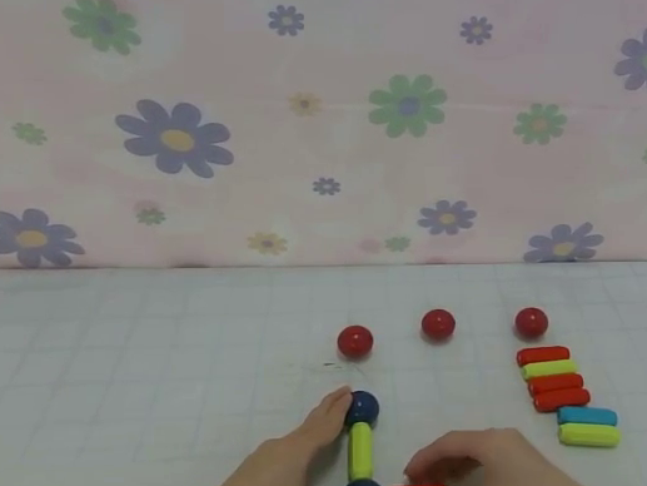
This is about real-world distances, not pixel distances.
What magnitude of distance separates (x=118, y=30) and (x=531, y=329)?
473 millimetres

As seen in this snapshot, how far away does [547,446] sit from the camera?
49.7 cm

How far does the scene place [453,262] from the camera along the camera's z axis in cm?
69.0

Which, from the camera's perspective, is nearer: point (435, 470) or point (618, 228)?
point (435, 470)

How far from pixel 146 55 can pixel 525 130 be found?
334 mm

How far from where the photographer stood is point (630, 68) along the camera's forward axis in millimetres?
485

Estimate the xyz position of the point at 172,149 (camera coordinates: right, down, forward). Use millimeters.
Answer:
(-133, -96, 575)

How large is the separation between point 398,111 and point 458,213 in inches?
6.19

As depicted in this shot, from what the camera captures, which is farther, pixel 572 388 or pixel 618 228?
pixel 618 228

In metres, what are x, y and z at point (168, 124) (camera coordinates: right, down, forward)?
(-0.131, -0.117, 0.551)

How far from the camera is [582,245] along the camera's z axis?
26.12 inches

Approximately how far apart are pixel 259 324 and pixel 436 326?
0.181m

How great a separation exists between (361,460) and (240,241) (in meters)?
0.296

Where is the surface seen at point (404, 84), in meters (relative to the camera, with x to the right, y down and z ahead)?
(0.071, -0.155, 0.507)

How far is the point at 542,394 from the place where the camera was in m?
0.527

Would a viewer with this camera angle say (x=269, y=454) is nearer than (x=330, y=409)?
Yes

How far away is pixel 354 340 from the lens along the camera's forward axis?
0.584 m

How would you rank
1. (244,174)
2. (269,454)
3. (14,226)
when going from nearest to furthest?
1. (269,454)
2. (244,174)
3. (14,226)

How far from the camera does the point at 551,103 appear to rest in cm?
51.6

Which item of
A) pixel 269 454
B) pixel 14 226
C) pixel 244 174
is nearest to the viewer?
pixel 269 454

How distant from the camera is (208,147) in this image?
0.569 m

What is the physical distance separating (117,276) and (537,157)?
1.565ft

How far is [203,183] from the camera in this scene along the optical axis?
24.01 inches
